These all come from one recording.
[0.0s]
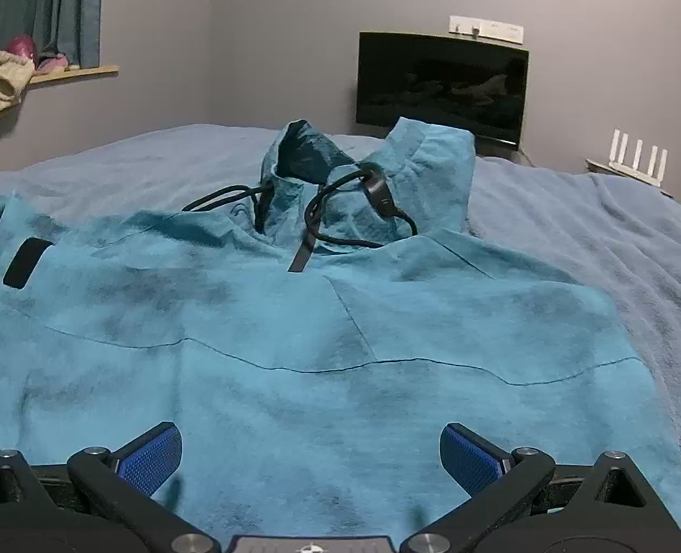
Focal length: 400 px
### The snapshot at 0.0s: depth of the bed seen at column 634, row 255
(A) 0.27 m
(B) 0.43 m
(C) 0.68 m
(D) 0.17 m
B

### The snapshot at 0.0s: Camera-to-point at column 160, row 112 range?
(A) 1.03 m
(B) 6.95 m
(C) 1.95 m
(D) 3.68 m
C

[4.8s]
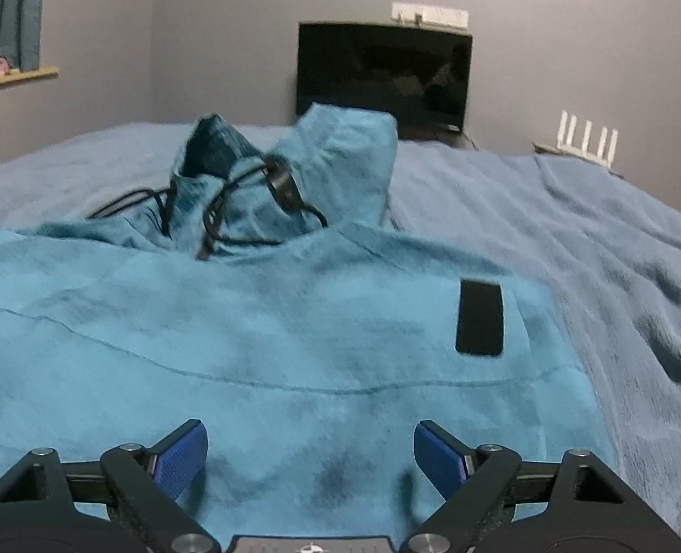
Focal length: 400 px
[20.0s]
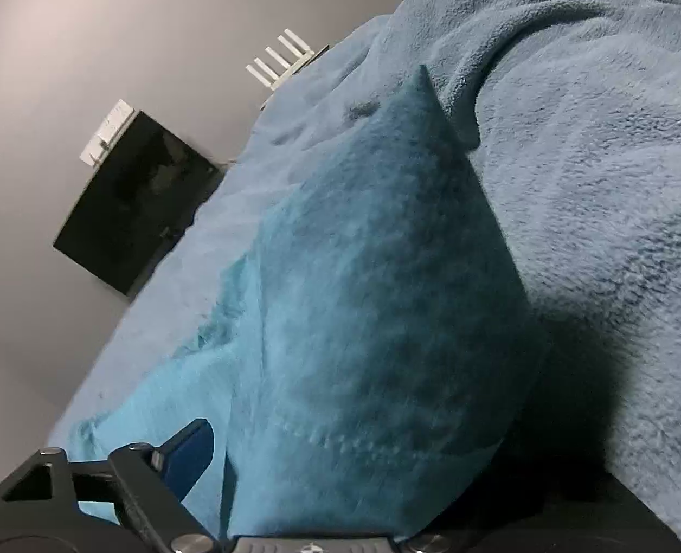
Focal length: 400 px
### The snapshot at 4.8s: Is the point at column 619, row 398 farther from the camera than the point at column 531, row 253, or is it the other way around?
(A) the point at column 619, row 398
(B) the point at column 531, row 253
B

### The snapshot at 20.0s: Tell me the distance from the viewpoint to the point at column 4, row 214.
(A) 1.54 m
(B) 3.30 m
A

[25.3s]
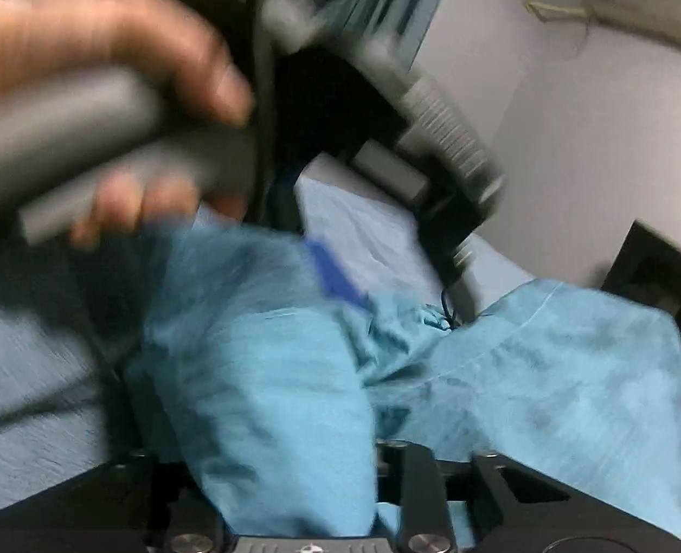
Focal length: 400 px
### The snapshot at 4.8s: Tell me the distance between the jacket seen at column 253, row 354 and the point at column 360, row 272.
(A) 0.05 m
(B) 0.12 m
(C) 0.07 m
B

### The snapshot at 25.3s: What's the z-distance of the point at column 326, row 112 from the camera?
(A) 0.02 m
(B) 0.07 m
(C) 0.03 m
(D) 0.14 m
D

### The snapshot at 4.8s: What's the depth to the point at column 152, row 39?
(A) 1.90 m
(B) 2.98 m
A

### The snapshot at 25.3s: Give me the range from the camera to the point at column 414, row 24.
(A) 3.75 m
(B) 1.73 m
B

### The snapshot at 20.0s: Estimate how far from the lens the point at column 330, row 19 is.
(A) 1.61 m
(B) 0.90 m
A

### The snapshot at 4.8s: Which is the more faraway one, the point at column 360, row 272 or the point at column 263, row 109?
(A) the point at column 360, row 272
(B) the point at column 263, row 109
B

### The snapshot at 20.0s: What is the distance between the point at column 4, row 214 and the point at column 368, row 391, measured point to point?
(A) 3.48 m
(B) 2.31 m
B

